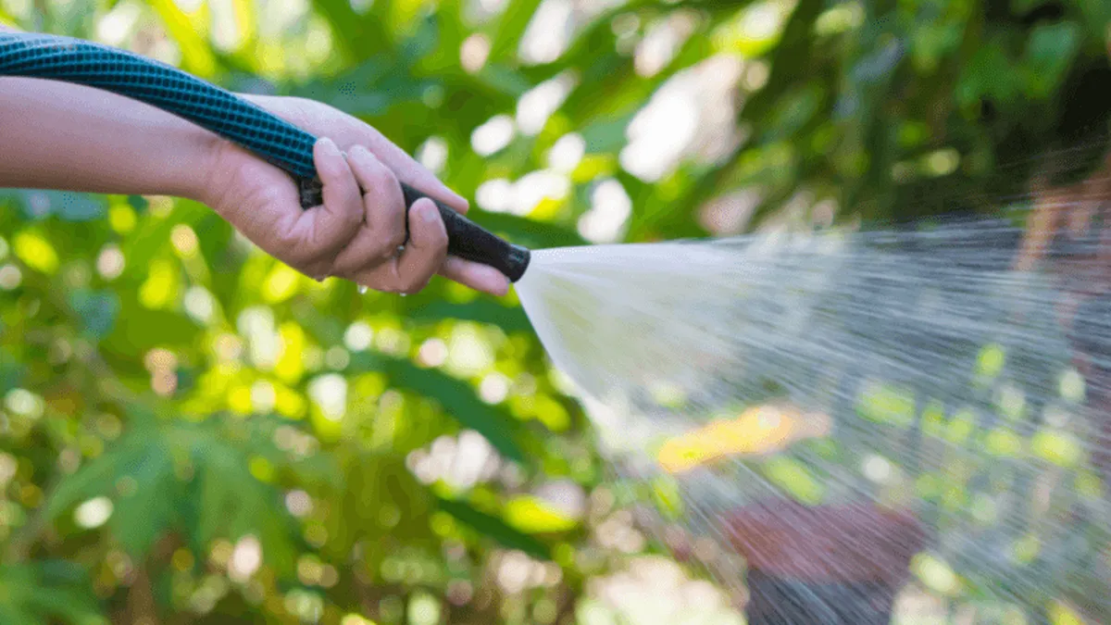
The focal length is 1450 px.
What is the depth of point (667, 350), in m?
0.910
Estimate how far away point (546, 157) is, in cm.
150.6
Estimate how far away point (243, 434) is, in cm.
120.9
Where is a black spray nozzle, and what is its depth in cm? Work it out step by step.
Location: (456, 233)
Endpoints: (301, 181), (528, 260)
Span in pixels = sqrt((528 - 301)^2 + (260 - 181)^2) = 240 px
True span: about 13.2 cm
Distance from the camera = focal length * true span / span in pixels = 1450 * 13.2 / 240 = 79.8 cm
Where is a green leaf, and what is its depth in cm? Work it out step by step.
Location: (459, 404)
Endpoints: (389, 359), (524, 457)
Span in pixels = sqrt((524 - 389)^2 + (457 - 359)^2) = 167 px
True span: about 14.5 cm
Distance from the camera = focal length * true span / span in pixels = 1450 * 14.5 / 167 = 125.9 cm
